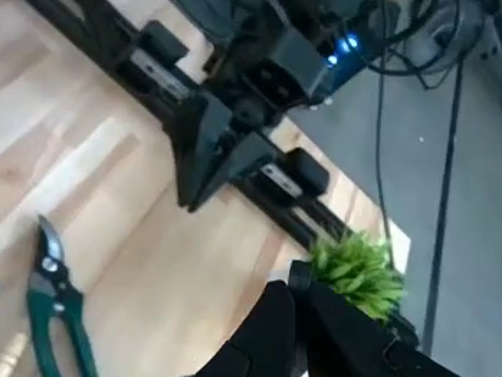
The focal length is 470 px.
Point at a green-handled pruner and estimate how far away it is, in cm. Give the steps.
Position in the image: (55, 297)
Edge pixels: (29, 317), (82, 301)
Apparent size = √((82 - 29)² + (317 - 301)²) = 55 px
Actual size ≈ 4.4 cm
Depth = focal length · actual size / apparent size = 470 · 4.4 / 55 = 37.6 cm
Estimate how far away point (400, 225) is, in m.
2.416
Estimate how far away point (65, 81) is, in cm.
50.1
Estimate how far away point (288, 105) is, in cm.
35.2
